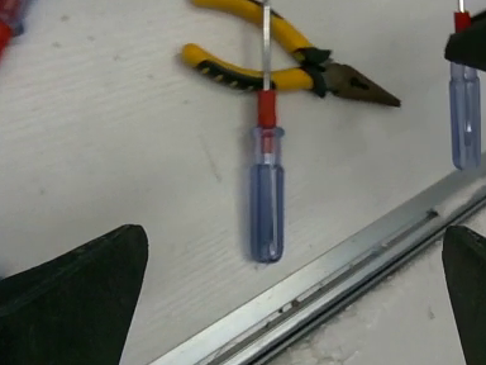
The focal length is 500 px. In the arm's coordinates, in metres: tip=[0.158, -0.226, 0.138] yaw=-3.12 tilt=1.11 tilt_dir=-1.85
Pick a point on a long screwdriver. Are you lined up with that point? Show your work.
Long screwdriver: pixel (465, 83)
Where the gripper would land if lowered vertically: (167, 243)
Offset right in the image ~ 0.119 m
Offset up in the image ~ 0.079 m
Image right, in the arm's axes = (cos(yaw), sin(yaw)) = (cos(-3.12), sin(-3.12)) = (-1.000, -0.022)
Image up, in the arm's axes = (-sin(yaw), cos(yaw)) = (0.022, -1.000)
Move = offset right * image right + offset up * image up = 0.119 * (-1.000, -0.022) + 0.079 * (0.022, -1.000) = (-0.117, -0.082) m
New position = tip + move = (0.158, -0.226) + (-0.117, -0.082) = (0.041, -0.308) m
Distance to move = sqrt((-0.117)**2 + (-0.082)**2) = 0.143 m
Lined up (within 0.02 m)? 0.143 >= 0.02, so no
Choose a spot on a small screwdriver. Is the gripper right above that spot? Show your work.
Small screwdriver: pixel (267, 171)
Where the gripper would land if lowered vertically: (167, 243)
Offset right in the image ~ 0.052 m
Offset up in the image ~ 0.042 m
Image right, in the arm's axes = (cos(yaw), sin(yaw)) = (cos(-3.12), sin(-3.12)) = (-1.000, -0.022)
Image up, in the arm's axes = (-sin(yaw), cos(yaw)) = (0.022, -1.000)
Move = offset right * image right + offset up * image up = 0.052 * (-1.000, -0.022) + 0.042 * (0.022, -1.000) = (-0.051, -0.043) m
New position = tip + move = (0.158, -0.226) + (-0.051, -0.043) = (0.107, -0.269) m
Distance to move = sqrt((-0.051)**2 + (-0.043)**2) = 0.067 m
Lined up (within 0.02 m)? 0.067 >= 0.02, so no
